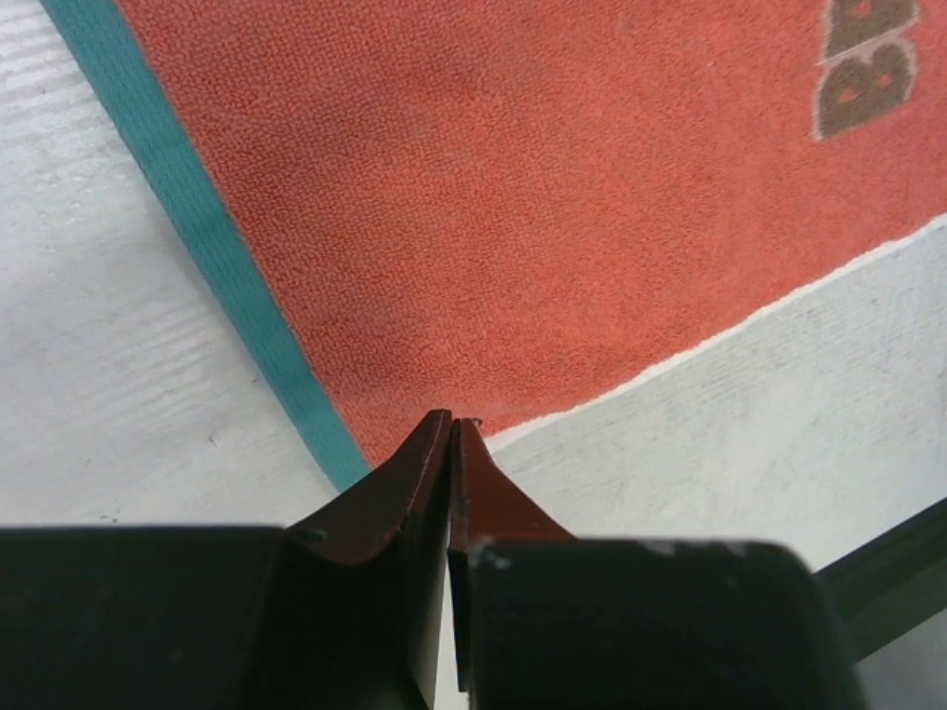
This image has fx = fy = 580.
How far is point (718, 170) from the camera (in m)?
0.190
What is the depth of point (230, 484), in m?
0.178
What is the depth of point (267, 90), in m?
0.136
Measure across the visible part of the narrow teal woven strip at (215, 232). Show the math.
Real size ~ 1.3 cm
Edge pixels: (188, 248), (233, 222)
Size in the image = sqrt((233 - 188)**2 + (248 - 222)**2) = 52 px
